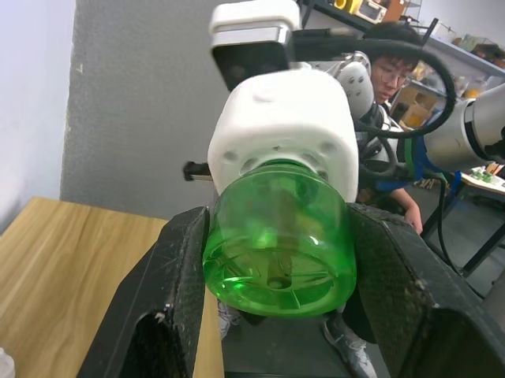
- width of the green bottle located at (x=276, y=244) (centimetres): 4.1
